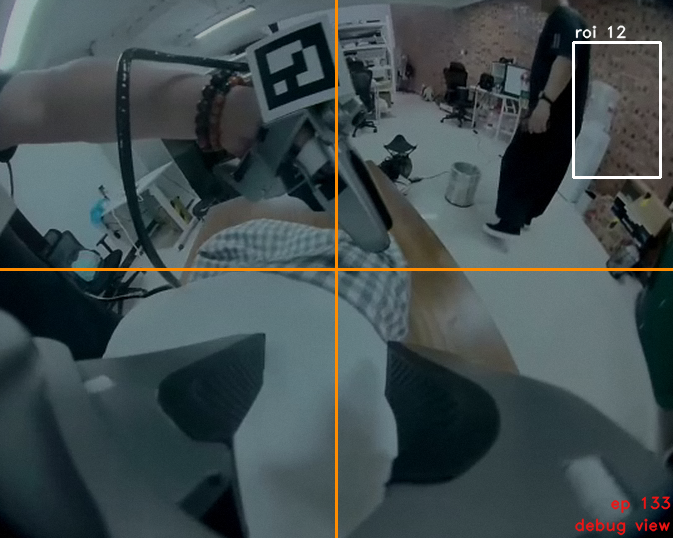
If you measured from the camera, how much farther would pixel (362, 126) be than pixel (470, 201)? 4.4 ft.
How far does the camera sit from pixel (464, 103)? 7.0 ft.
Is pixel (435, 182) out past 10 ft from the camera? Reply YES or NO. NO.
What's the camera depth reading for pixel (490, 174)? 5.3 ft.
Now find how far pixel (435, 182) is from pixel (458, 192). 1.3 ft.
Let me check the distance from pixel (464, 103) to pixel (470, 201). 8.2 ft.
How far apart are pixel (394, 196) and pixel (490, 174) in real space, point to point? 6.7 ft.
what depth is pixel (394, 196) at 1.6 ft.
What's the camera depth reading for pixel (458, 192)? 4.4 ft.
